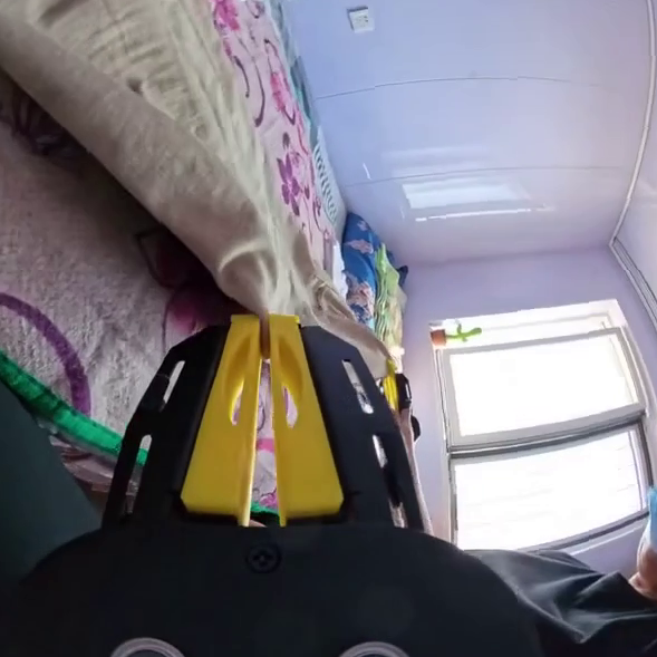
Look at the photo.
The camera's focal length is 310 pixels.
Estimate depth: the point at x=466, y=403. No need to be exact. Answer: Somewhere near 2.0m.
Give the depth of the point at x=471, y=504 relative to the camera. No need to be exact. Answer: Maybe 1.8m.
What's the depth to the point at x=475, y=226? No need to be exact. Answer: Close to 2.2m.
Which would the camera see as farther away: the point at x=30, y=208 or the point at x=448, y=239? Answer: It would be the point at x=448, y=239.
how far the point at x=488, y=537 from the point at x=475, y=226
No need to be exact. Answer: Roughly 2.2m.
